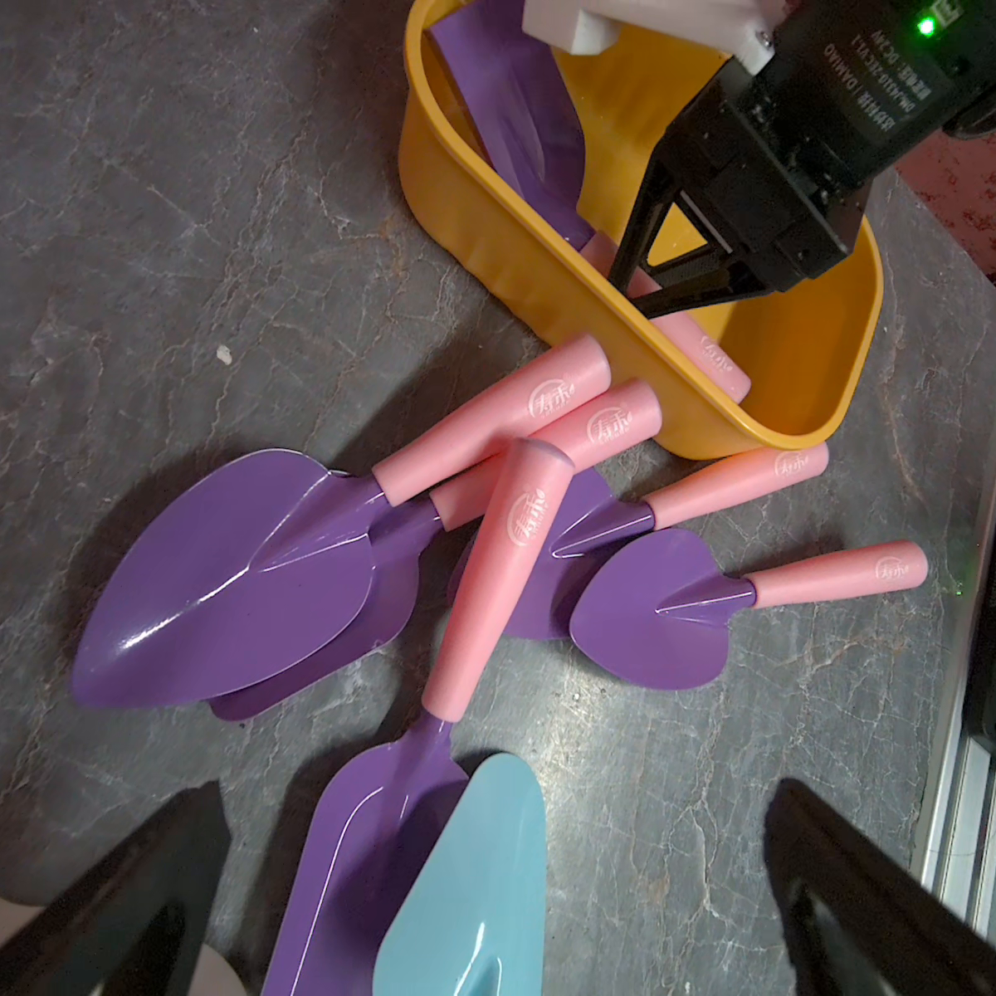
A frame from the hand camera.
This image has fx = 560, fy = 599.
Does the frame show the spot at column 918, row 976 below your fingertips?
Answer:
Yes
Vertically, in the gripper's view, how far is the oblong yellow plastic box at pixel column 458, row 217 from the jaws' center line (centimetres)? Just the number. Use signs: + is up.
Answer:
7.9
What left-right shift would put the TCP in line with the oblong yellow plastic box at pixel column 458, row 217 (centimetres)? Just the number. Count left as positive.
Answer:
1.3
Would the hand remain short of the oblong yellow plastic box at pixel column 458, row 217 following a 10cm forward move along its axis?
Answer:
Yes
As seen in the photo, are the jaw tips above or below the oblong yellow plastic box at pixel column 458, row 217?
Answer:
Below
